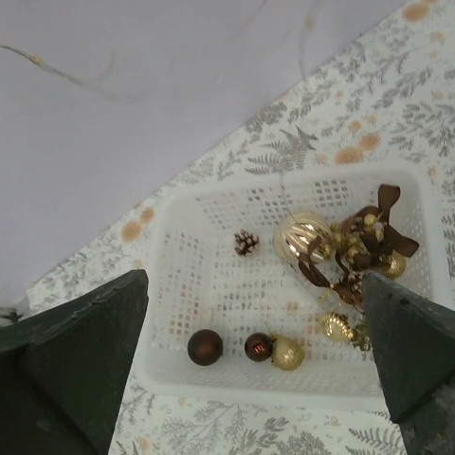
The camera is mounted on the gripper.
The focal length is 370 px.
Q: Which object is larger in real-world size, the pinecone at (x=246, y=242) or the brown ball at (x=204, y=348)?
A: brown ball
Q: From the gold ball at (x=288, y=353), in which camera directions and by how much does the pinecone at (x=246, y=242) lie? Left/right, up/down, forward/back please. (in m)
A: left 0.053 / up 0.133 / forward 0.074
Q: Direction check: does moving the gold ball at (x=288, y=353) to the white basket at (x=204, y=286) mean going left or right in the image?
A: left
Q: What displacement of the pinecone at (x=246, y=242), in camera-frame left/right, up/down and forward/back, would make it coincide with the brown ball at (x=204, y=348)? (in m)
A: left 0.054 / down 0.136 / back 0.045
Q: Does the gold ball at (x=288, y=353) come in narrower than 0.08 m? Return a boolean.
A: true
